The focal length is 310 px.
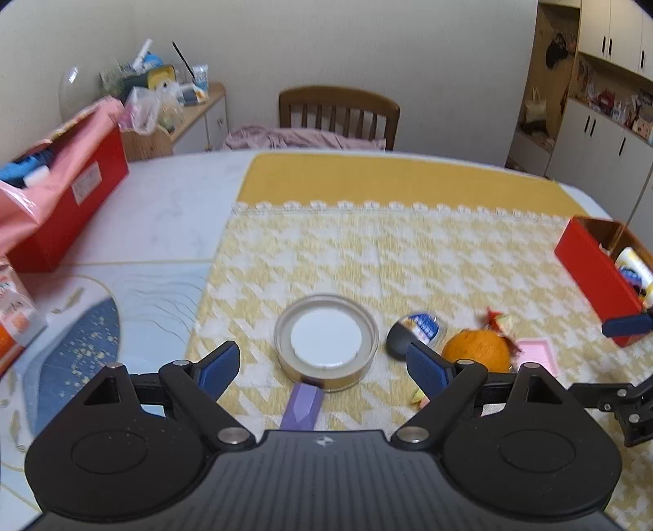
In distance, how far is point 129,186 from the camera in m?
0.441

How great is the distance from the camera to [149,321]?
0.250 metres

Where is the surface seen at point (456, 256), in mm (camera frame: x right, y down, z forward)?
(154, -19, 330)

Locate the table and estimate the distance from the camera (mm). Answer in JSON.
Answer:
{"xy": [163, 212], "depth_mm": 379}

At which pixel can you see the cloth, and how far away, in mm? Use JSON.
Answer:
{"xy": [407, 253], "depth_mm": 328}

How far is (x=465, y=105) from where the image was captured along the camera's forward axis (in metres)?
1.056

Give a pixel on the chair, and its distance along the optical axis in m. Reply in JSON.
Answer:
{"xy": [338, 97], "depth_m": 0.962}

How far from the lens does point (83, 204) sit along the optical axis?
0.345 metres

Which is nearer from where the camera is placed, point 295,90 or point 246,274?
point 246,274

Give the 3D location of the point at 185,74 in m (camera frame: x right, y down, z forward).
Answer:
(-0.467, -0.666, 0.789)

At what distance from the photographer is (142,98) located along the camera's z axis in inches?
18.00

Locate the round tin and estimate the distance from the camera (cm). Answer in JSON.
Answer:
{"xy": [325, 342], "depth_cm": 22.0}

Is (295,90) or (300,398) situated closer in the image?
(300,398)

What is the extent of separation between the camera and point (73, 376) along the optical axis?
196 millimetres

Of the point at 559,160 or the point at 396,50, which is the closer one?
the point at 396,50

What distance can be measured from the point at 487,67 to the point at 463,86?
0.156m

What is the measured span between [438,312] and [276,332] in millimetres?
150

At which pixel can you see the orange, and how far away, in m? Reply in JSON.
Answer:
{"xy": [476, 351], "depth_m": 0.183}

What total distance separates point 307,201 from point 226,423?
35.6cm

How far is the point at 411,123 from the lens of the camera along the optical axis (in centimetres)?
111.7

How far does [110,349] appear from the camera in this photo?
22.3 centimetres

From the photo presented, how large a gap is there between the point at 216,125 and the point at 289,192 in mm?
666
